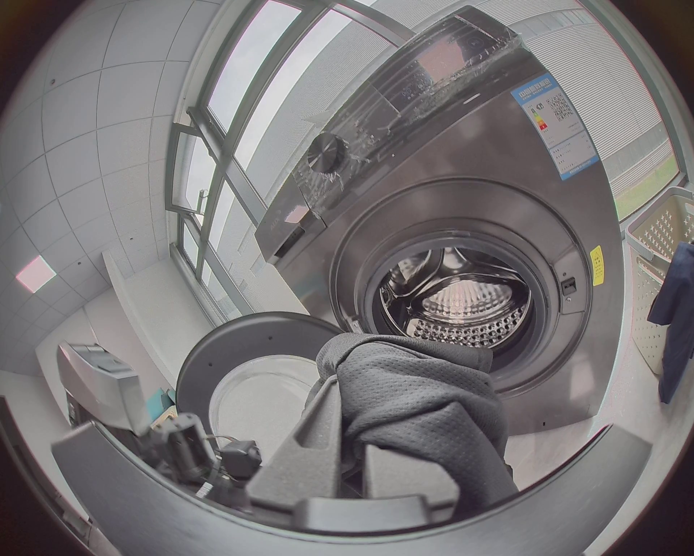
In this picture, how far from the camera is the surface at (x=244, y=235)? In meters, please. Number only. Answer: 1.725
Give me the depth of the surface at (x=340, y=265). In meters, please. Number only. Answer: 0.339
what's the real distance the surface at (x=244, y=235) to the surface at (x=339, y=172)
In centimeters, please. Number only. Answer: 182.6
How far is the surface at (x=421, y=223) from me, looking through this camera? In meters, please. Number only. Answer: 0.236
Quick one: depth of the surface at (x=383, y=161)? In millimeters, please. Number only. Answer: 210
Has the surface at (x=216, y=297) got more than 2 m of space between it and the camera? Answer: yes
